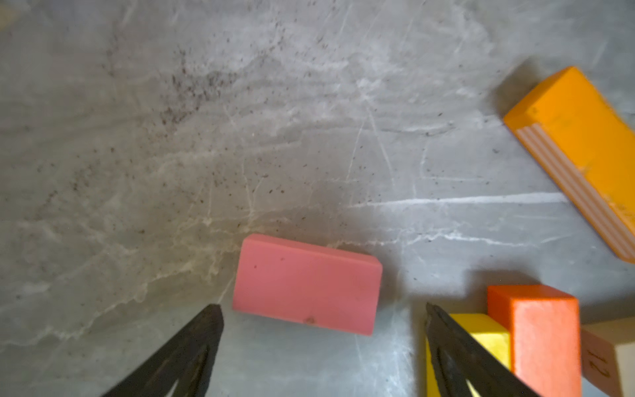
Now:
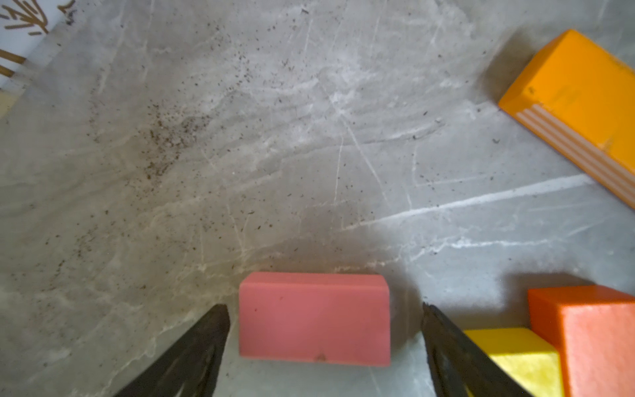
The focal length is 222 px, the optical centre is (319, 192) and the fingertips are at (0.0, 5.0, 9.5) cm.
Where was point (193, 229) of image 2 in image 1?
[204, 182]
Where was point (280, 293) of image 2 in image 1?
[282, 254]
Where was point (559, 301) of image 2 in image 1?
[513, 296]
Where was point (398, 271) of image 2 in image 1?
[394, 252]
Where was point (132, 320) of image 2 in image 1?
[124, 262]
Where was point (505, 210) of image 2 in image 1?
[494, 213]
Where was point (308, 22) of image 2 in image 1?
[347, 7]
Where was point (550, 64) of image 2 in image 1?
[552, 92]
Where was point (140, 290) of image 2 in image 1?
[138, 234]
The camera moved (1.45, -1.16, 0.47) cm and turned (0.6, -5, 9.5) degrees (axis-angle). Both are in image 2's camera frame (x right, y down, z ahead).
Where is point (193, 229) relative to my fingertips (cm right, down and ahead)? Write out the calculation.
Match in image 1: (204, 182)
Lens distortion: small
Without the rotation = (204, 182) rotated by (-0.6, 5, -9.5) degrees = (228, 201)
Shift in x = 228 - 193 = 35 px
Pixels from centre = 228 - 319 = -91 px
Depth = (focal length × move right - pixels from centre × move ahead) / shift = (222 × 1.45 - (-91) × 0.47) / 35 = (321.9 - (-42.77)) / 35 = 364.67 / 35 = 10.4 cm
Right of the camera = (x - centre x) × depth / focal length = (193 - 319) × 10.4 / 222 = -5.9 cm
Down from the camera = (y - centre y) × depth / focal length = (229 - 192) × 10.4 / 222 = 1.7 cm
Offset = (right, down, depth) - fingertips = (-5.9, 1.7, 10.4) - (0.0, 5.0, 9.5) = (-5.9, -3.3, 0.9) cm
Between the fingers? no
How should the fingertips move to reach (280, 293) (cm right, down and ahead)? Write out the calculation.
Match in image 1: (282, 254)
Lens distortion: small
Without the rotation = (282, 254) rotated by (-0.6, 5, -9.5) degrees = (312, 260)
Shift in y = 260 - 293 = -33 px
Pixels from centre = 260 - 192 = 68 px
Depth = (focal length × move down - pixels from centre × move ahead) / shift = (222 × (-1.16) - 68 × 0.47) / (-33) = (-257.52 - 31.96) / (-33) = -289.48 / (-33) = 8.8 cm
Right of the camera ≈ -1.5 cm
Down from the camera ≈ 3.7 cm
Offset = (right, down, depth) - fingertips = (-1.5, 3.7, 8.8) - (0.0, 5.0, 9.5) = (-1.5, -1.3, -0.7) cm
Between the fingers? maybe
